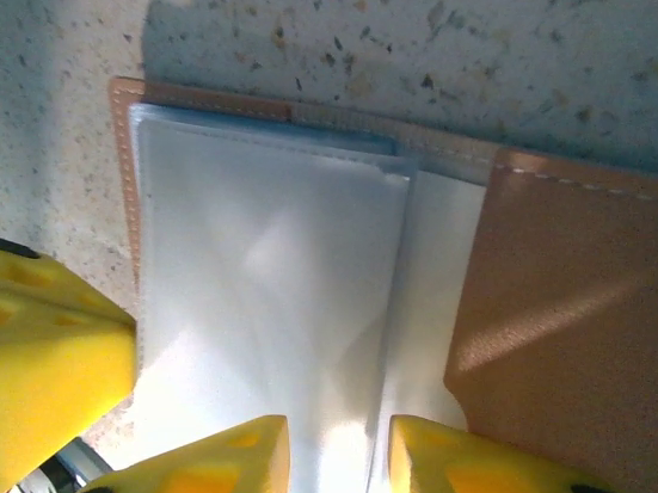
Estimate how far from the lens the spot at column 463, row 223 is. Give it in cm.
7.8 centimetres
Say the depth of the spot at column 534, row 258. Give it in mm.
72 millimetres
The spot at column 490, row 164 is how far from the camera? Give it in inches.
2.9 inches
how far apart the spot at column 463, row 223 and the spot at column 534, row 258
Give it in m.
0.012 metres
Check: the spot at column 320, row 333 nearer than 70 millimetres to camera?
no
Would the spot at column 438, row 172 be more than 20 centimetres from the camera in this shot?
no
